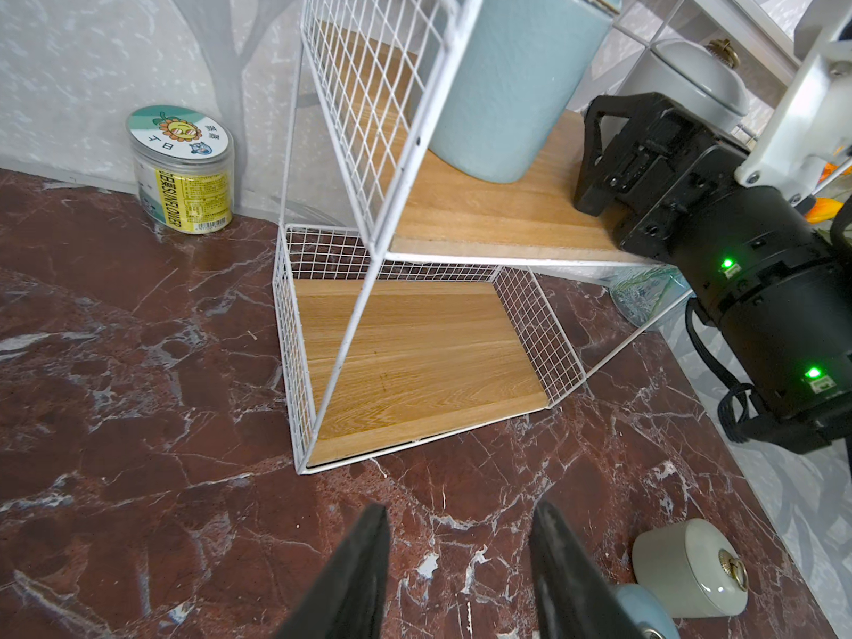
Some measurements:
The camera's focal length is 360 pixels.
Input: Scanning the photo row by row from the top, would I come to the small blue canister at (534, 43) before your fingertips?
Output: Yes.
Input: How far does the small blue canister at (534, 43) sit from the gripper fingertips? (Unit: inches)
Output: 6.5 in.
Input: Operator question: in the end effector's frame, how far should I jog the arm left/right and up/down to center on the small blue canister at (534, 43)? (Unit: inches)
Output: Right by 1.2 in; up by 4.5 in.
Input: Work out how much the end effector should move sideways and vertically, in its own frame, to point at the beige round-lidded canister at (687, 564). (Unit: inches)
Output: Right by 8.6 in; down by 10.4 in.
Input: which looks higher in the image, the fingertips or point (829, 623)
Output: The fingertips.
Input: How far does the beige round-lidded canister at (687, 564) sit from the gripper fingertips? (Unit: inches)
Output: 14.6 in.
